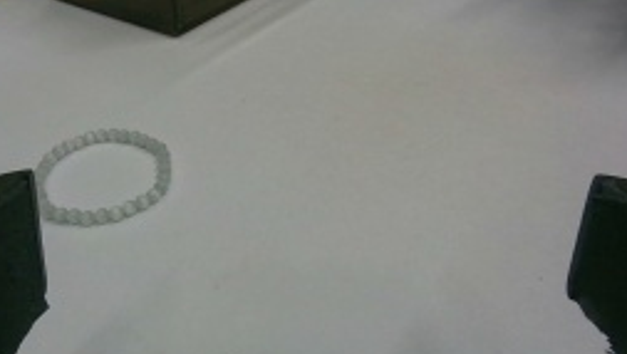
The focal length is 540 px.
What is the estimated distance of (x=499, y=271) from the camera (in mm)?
201

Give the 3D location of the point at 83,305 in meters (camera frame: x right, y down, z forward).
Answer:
(-0.079, 0.044, 0.177)

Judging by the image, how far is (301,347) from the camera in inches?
6.71

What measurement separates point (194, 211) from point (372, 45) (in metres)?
0.178

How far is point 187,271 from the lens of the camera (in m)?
0.192

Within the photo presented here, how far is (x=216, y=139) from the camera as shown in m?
0.255

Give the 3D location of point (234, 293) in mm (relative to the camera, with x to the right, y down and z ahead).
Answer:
(-28, 40, 185)

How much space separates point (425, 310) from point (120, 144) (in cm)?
15.7

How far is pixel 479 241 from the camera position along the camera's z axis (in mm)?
212

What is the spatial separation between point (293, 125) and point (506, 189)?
0.101 meters

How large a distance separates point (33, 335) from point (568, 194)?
213mm

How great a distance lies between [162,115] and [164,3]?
0.102 m

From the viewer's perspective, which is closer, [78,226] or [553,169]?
[78,226]

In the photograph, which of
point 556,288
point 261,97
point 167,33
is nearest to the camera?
point 556,288

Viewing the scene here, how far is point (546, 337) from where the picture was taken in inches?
7.09

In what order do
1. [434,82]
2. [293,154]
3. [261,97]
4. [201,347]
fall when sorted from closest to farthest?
[201,347]
[293,154]
[261,97]
[434,82]

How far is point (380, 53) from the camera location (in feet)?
1.086

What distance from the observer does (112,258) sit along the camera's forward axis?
194 mm

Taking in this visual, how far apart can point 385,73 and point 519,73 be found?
7.5cm

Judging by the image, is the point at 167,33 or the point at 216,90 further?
the point at 167,33

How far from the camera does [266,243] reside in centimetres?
20.4

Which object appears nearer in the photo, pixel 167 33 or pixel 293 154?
pixel 293 154

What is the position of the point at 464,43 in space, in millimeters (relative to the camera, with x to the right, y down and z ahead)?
(93, -84, 346)
